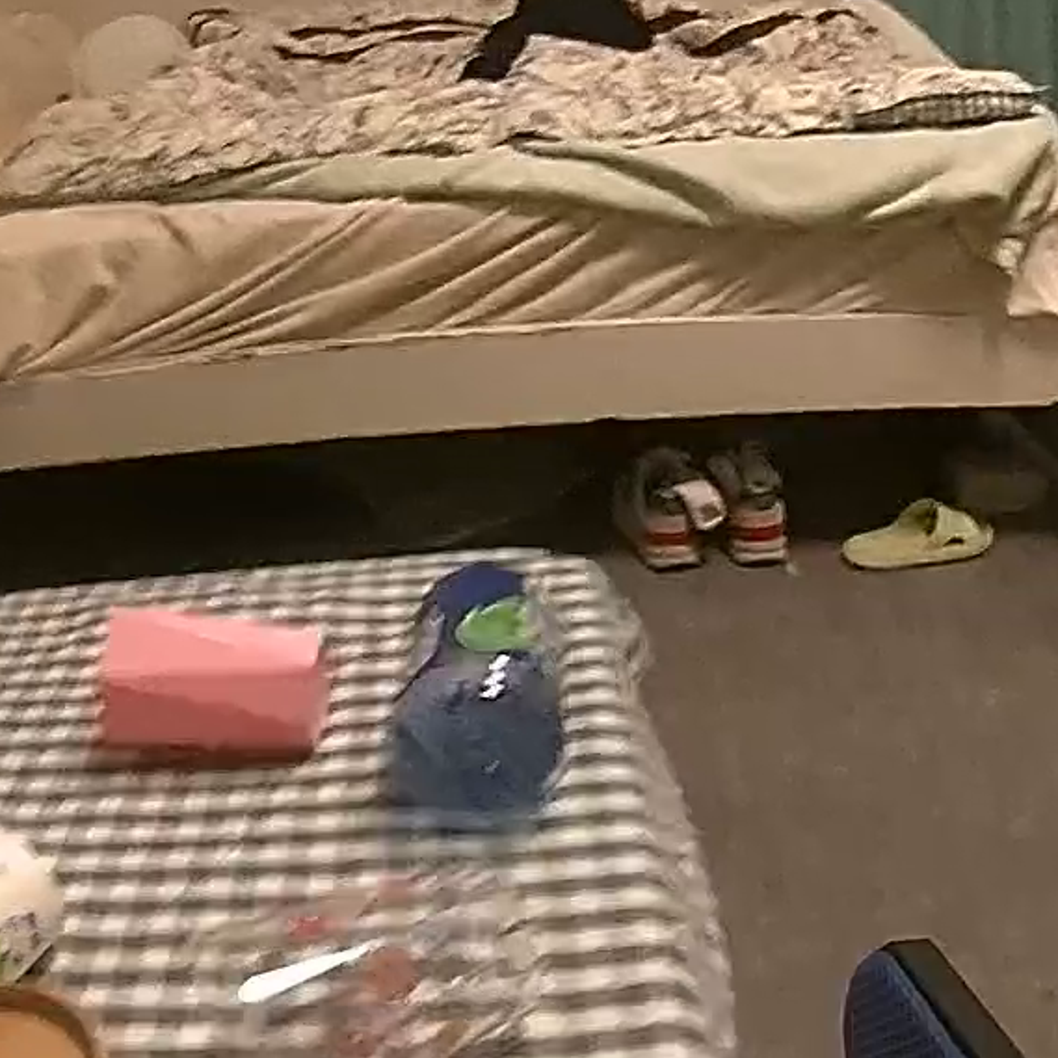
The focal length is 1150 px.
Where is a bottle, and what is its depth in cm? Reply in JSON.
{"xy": [475, 733], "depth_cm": 44.0}
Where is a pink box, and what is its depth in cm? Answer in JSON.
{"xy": [185, 683], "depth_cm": 49.1}
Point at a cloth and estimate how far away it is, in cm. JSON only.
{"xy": [382, 52], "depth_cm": 202.0}
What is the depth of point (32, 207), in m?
1.582
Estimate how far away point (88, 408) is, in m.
1.557
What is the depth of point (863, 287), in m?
1.397
